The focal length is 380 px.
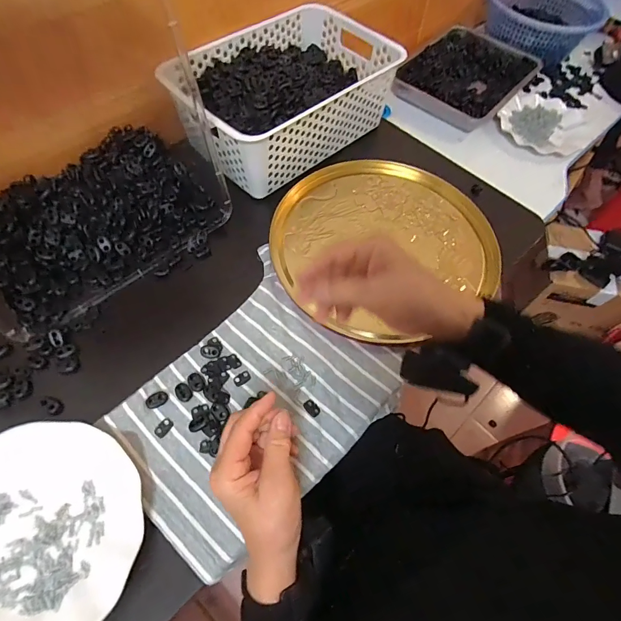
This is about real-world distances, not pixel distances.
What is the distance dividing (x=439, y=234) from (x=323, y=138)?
0.699 feet

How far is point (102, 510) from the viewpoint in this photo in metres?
0.34

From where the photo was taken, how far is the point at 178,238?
490mm

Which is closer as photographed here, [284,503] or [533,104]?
[284,503]

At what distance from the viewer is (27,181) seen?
0.46 m

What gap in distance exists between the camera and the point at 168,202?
1.652 ft

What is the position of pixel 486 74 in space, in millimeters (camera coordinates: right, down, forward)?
(416, -558, 891)

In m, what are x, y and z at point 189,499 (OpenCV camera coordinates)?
(-0.113, 0.177, 0.352)

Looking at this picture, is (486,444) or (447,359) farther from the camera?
(486,444)

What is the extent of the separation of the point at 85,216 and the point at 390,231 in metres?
0.39

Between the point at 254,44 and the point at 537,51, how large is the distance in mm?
726

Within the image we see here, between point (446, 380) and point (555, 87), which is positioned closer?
point (446, 380)

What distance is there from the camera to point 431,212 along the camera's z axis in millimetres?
540

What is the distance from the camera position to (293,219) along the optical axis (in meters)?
0.52

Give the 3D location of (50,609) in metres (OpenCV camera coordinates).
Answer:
(-0.209, 0.240, 0.303)

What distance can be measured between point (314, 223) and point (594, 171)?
1.51m

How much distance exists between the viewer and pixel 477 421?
3.736 feet

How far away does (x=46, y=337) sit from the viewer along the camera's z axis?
1.369 feet

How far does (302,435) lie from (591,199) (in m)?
1.73

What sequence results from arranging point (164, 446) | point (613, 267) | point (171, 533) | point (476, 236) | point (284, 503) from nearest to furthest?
point (284, 503), point (171, 533), point (164, 446), point (476, 236), point (613, 267)

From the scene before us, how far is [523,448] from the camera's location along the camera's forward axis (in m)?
0.88

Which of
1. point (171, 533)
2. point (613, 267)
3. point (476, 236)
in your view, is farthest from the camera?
point (613, 267)

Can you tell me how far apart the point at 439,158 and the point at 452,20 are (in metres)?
0.58
